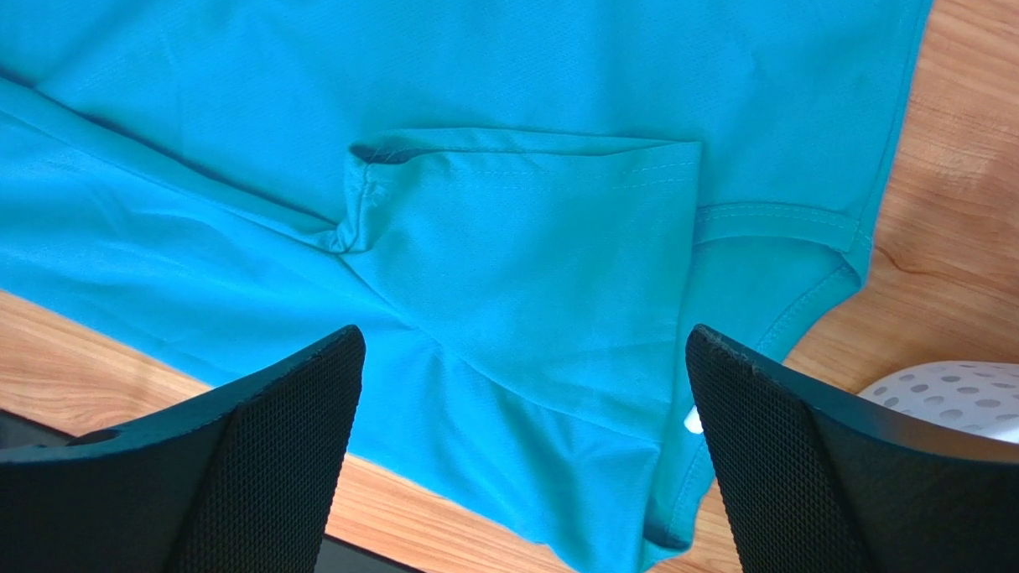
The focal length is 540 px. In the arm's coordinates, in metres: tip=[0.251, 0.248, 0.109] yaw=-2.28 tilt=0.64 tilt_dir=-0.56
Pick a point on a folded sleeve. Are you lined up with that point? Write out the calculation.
Folded sleeve: pixel (542, 209)
Going straight down, the gripper lands at: (553, 256)
Offset right in the picture ≈ -0.006 m
Offset up in the picture ≈ 0.020 m
Picture right, in the arm's axes = (cos(yaw), sin(yaw)) = (cos(-2.28), sin(-2.28)) = (-0.651, -0.759)
Picture up, in the arm's axes = (-sin(yaw), cos(yaw)) = (0.759, -0.651)
Move = offset right * picture right + offset up * picture up = -0.006 * (-0.651, -0.759) + 0.020 * (0.759, -0.651) = (0.019, -0.008) m
New position = tip + move = (0.251, 0.248) + (0.019, -0.008) = (0.270, 0.240) m
Distance to move = sqrt(0.019^2 + (-0.008)^2) = 0.021 m
Lined up (within 0.02 m)? 0.021 >= 0.02, so no
